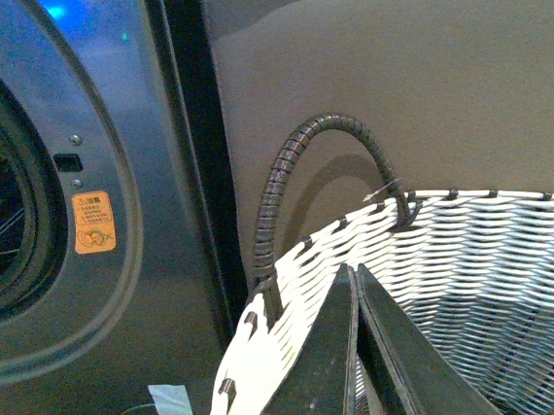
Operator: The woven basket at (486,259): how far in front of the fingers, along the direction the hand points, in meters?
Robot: 0.185 meters
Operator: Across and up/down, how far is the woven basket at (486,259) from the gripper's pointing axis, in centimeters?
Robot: 14.5 centimeters to the right, 15.5 centimeters down
